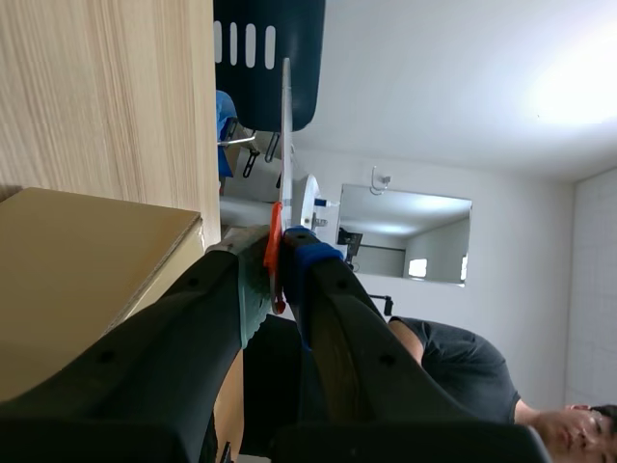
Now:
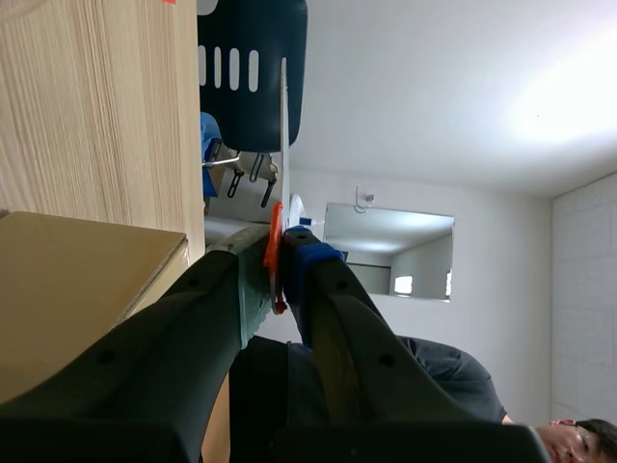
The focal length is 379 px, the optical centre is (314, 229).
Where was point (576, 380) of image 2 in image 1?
[592, 368]
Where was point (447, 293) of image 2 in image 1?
[462, 277]
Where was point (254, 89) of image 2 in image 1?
[270, 66]
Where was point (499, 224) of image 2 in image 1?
[519, 208]
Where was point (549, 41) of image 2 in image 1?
[582, 15]
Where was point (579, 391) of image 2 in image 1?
[595, 378]
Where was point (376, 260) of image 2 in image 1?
[391, 243]
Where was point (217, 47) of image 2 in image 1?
[233, 23]
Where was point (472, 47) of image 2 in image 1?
[498, 22]
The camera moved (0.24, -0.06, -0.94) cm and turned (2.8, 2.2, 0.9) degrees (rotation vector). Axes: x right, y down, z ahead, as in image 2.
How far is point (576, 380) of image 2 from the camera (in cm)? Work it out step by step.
In image 1: (592, 368)
Lens distortion: small
Corrected for the turn = (592, 368) rotated by (-2.8, -2.2, -0.9) degrees = (577, 381)
Parallax in x = 577 − 576 = 1 px, too small to triangulate
Depth by eye ≈ 210.4 cm
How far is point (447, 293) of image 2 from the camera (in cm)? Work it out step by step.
In image 1: (462, 277)
Lens distortion: small
Corrected for the turn = (462, 277) rotated by (-2.8, -2.2, -0.9) degrees = (447, 293)
Parallax in x = 447 − 447 = 0 px, too small to triangulate
Depth by eye ≈ 234.1 cm
